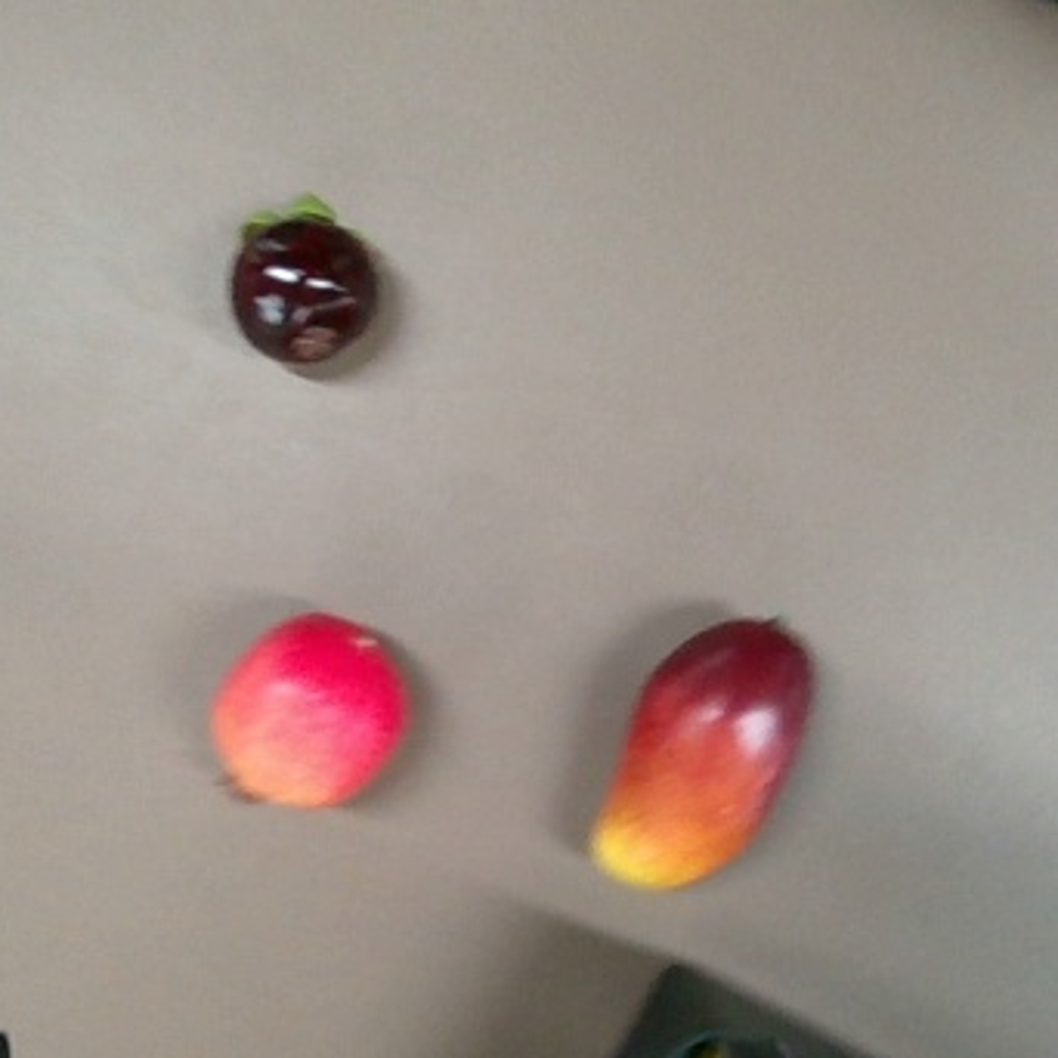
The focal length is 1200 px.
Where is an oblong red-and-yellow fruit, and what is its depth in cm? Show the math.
Pixel: (722, 713)
Edges: (663, 884), (753, 621)
Size in pixels = √((753 − 663)² + (884 − 621)²) = 278 px
Actual size ≈ 11.2 cm
Depth = focal length × actual size ÷ size in pixels = 1200 × 11.2 ÷ 278 = 48.3 cm
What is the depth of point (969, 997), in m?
0.524
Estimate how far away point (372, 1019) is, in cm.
54.6
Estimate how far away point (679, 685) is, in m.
0.478
